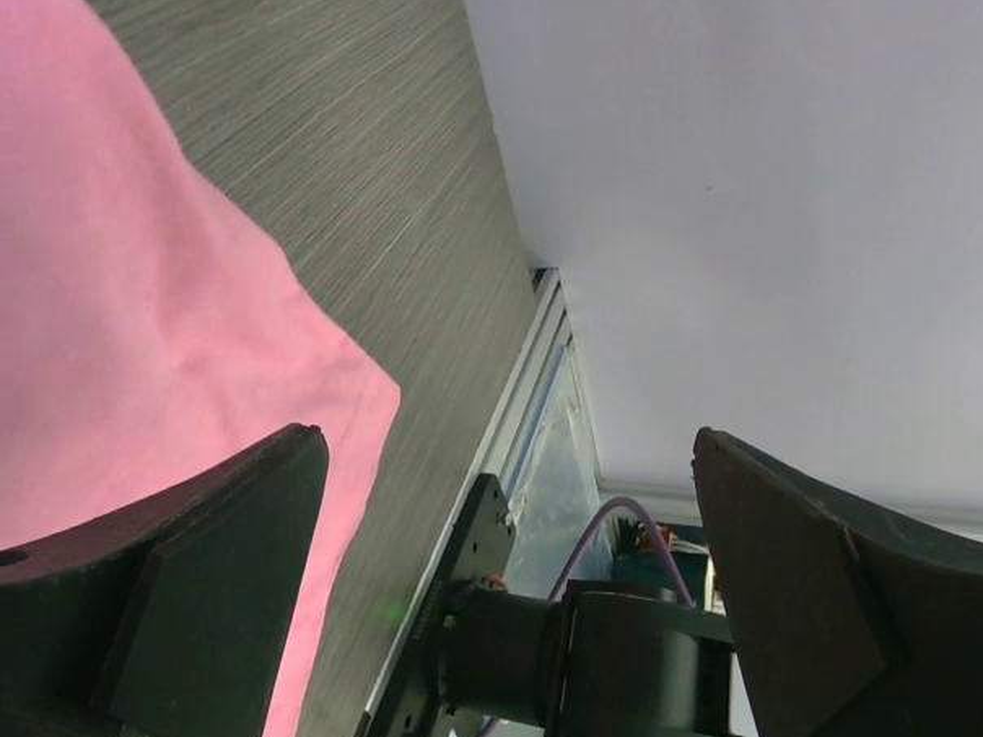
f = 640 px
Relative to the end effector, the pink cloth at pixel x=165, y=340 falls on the left.
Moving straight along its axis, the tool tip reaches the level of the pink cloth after 44 mm.
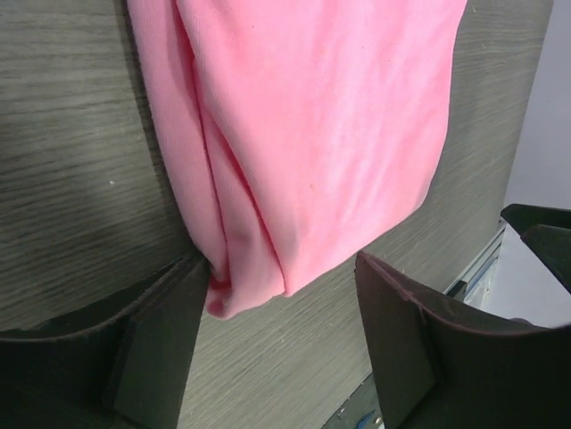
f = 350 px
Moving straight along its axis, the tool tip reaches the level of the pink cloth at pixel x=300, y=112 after 42 mm.
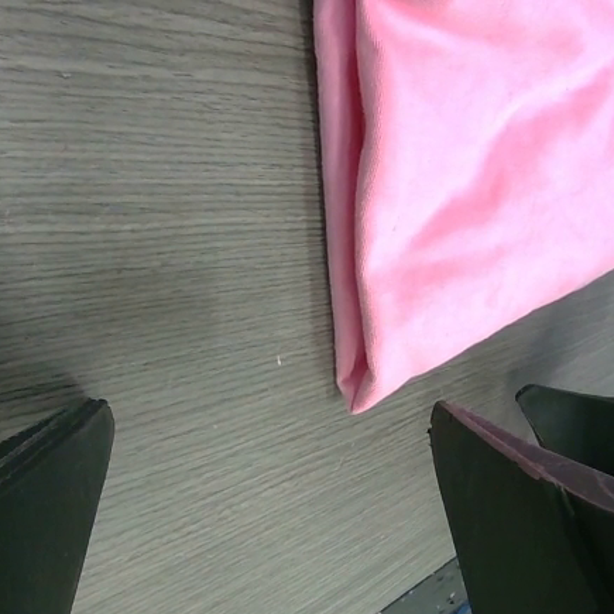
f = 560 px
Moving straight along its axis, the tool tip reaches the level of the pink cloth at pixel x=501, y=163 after 107 mm.
